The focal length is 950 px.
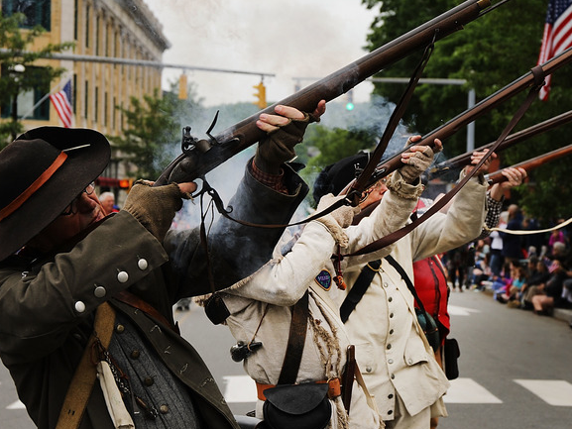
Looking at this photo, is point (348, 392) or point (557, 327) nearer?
point (348, 392)

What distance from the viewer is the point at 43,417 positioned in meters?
2.74

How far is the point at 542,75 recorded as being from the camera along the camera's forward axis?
397cm

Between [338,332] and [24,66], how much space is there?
69.6 ft

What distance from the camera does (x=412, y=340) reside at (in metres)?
4.64

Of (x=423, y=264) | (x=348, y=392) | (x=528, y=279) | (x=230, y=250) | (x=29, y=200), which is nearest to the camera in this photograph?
(x=29, y=200)

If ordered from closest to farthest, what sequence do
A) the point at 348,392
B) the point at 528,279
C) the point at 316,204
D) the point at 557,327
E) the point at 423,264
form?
the point at 348,392 < the point at 316,204 < the point at 423,264 < the point at 557,327 < the point at 528,279

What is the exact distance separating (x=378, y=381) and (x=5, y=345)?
2233 mm

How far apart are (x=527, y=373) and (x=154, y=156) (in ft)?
30.6

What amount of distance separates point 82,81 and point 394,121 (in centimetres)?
1147

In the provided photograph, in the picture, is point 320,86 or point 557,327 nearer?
point 320,86

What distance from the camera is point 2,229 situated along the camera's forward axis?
8.79 ft

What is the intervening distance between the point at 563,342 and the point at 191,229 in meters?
13.2

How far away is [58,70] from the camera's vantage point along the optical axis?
23655 mm

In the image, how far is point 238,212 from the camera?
305 centimetres

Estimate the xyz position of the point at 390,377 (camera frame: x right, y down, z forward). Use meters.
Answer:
(0.49, 0.78, 4.49)

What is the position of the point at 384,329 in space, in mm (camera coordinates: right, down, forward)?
(468, 549, 4510)

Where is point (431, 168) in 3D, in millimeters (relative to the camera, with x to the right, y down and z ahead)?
(720, -225, 4669)

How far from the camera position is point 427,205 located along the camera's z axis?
557 centimetres

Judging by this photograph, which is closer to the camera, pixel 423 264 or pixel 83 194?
pixel 83 194

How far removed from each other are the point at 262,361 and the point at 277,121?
3.96 ft

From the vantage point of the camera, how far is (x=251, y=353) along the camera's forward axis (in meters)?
3.75

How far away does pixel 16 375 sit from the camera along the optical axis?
2.75m
